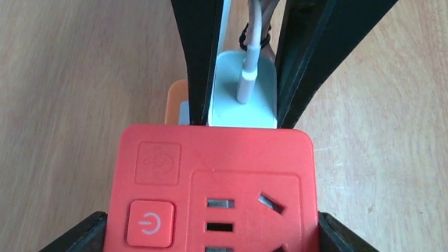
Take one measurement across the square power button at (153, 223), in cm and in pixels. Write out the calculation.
Real span ≈ 1.2 cm
Opposite edges: (128, 222), (172, 225)
Apparent span = √((172 - 128)² + (225 - 222)²) = 44 px
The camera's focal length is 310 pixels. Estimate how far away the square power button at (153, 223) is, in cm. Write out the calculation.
Distance from the camera = focal length × real span / apparent span = 310 × 1.2 / 44 = 8.5 cm
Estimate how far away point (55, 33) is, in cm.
21.9
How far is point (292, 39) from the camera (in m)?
0.121
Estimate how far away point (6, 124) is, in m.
0.193
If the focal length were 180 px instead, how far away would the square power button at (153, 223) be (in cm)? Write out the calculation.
Distance from the camera = focal length × real span / apparent span = 180 × 1.2 / 44 = 4.9 cm
